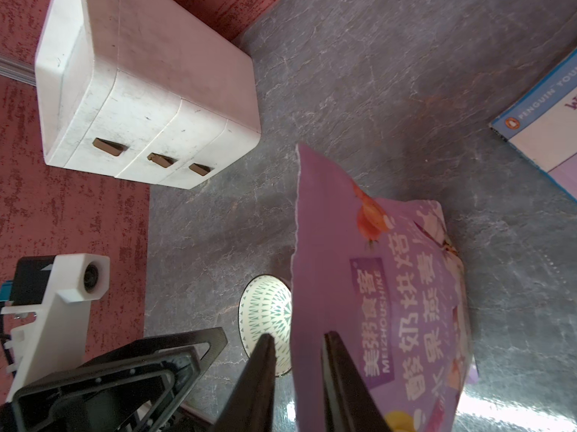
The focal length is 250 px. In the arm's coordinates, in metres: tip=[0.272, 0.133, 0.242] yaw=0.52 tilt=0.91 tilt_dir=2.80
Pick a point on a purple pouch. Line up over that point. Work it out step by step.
Purple pouch: at (379, 288)
Going straight down, the gripper lands at: (300, 346)
Offset right in the image: about 0.008 m
Offset up in the image: about 0.015 m
Image right, in the arm's axes = (cos(yaw), sin(yaw)) = (cos(0.52), sin(0.52)) = (0.868, 0.497)
Image up, in the arm's axes = (-sin(yaw), cos(yaw)) = (-0.497, 0.868)
Move = offset right * image right + offset up * image up = 0.008 * (0.868, 0.497) + 0.015 * (-0.497, 0.868) = (-0.001, 0.017) m
Goal = tip + move = (0.272, 0.133) + (-0.001, 0.017) = (0.271, 0.150) m
Length of the move = sqrt((-0.001)^2 + 0.017^2) = 0.017 m
Lined up before moving (within 0.02 m)? 0.017 < 0.02, so yes
